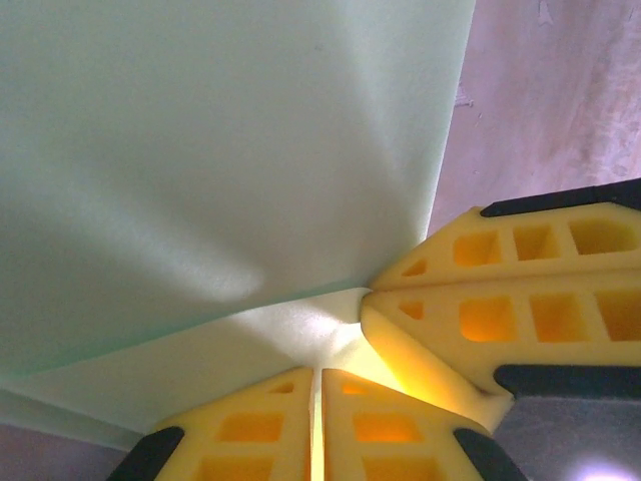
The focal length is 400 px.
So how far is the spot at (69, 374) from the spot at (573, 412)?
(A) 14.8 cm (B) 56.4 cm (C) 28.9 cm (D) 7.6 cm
D
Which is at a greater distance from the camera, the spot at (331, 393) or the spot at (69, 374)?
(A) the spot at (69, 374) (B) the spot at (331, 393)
B
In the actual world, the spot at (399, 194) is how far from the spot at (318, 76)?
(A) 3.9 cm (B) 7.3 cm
A
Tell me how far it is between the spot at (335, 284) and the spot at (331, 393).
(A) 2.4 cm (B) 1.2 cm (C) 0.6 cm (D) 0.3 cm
A
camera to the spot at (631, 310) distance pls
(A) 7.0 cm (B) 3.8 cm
A
